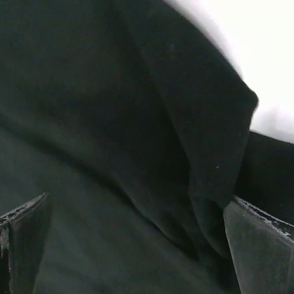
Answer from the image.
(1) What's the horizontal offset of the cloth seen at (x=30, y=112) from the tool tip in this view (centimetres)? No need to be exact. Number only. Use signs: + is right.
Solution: -7
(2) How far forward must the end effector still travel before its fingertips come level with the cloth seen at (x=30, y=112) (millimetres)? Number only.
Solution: 54
